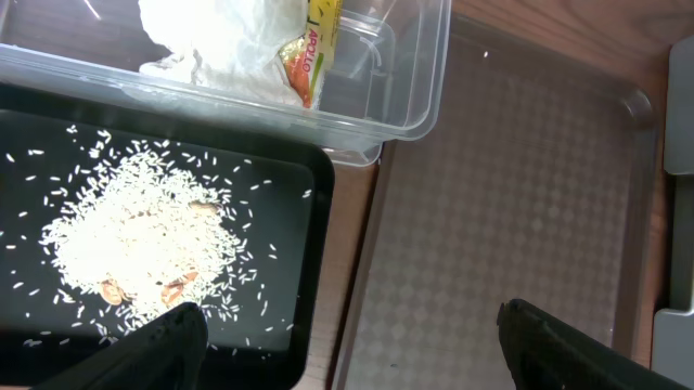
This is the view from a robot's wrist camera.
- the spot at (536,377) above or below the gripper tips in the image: Below
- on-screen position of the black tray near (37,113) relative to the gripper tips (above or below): Above
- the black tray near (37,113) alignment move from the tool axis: Left 23.6 centimeters / up 1.2 centimeters
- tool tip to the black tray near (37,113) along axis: 19.3 centimeters
